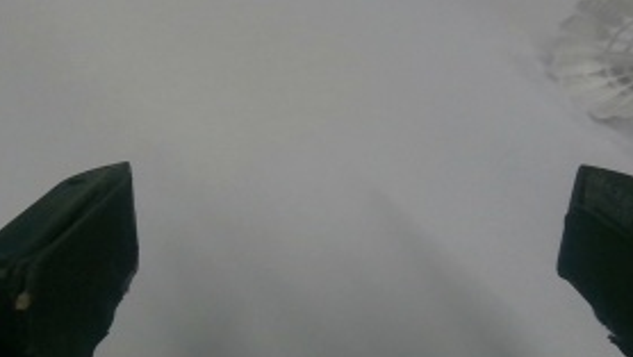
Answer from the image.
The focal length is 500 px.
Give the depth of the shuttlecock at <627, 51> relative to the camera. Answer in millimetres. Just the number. 255
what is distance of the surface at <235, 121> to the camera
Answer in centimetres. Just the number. 21.6
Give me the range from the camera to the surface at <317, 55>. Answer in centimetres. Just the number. 25.1
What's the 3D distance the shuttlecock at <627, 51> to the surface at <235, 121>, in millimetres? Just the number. 202
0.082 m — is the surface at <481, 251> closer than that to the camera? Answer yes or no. No
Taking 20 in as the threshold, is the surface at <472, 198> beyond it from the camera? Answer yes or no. No
